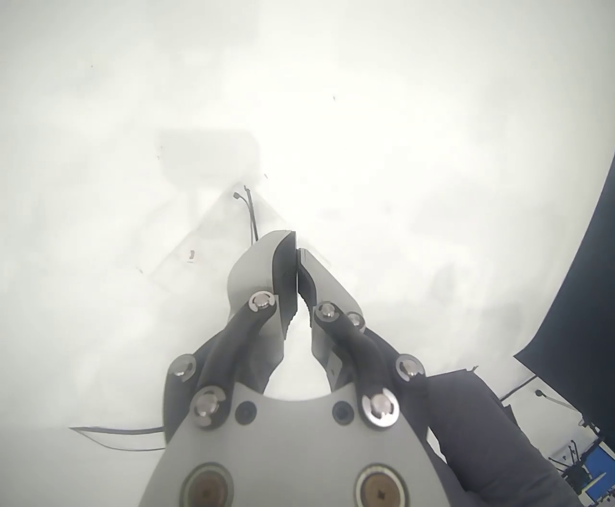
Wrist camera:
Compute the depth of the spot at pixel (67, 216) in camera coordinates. 16.1 centimetres.
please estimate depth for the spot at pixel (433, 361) 32.4 centimetres.
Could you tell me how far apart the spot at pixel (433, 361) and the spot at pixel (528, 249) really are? 19.5 centimetres.
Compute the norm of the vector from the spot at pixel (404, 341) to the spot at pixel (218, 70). 33.3 centimetres.
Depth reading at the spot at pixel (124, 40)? 13.1 centimetres.
